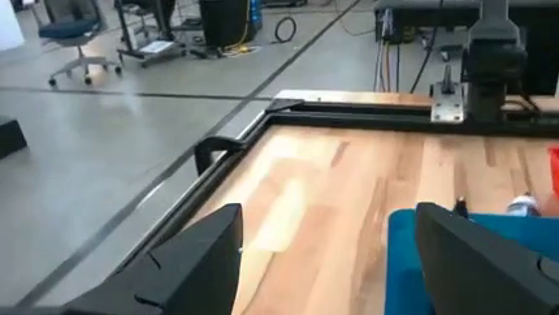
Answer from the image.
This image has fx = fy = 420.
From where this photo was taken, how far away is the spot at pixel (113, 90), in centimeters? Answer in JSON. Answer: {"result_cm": 374.8}
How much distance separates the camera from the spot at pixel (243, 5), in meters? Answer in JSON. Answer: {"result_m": 4.323}
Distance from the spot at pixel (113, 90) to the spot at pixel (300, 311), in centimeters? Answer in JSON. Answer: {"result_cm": 373.8}
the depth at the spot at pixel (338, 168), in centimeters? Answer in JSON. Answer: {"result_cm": 61.6}
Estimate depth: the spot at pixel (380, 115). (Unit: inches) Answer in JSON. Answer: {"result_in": 29.3}
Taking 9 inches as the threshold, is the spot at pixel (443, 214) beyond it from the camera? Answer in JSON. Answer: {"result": false}
